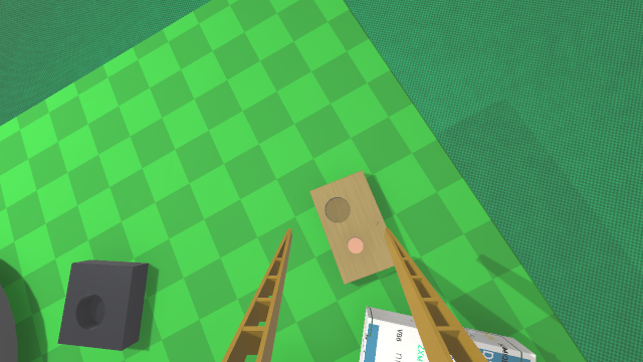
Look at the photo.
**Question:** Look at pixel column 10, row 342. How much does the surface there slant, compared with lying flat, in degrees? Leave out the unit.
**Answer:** 14

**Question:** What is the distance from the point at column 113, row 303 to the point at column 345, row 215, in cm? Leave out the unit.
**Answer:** 24.7

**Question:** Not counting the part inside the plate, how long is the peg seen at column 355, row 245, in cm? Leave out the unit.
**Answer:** 1.0

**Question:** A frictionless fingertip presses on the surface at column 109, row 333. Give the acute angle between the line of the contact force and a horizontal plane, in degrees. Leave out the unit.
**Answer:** 90

